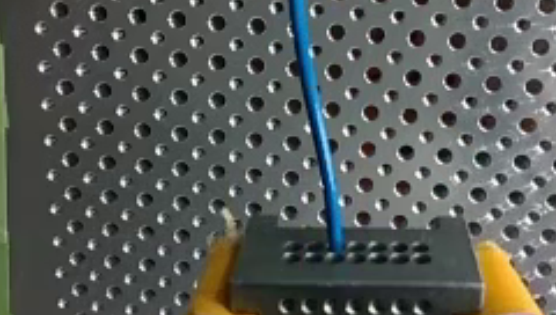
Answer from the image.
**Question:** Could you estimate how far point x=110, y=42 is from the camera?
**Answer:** Approx. 367 mm.

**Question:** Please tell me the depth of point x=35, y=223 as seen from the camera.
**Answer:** Approx. 410 mm.

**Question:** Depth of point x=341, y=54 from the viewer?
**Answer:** Approx. 349 mm.

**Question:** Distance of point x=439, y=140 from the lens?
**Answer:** Approx. 355 mm.

